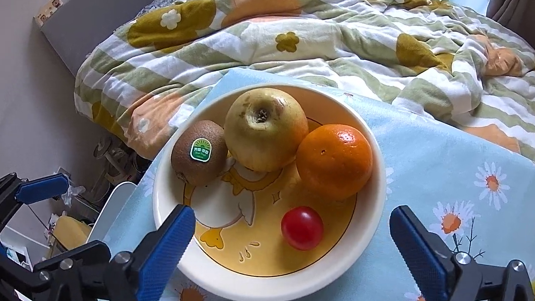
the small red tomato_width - 30 mm
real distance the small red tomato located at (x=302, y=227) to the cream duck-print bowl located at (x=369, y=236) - 48 mm
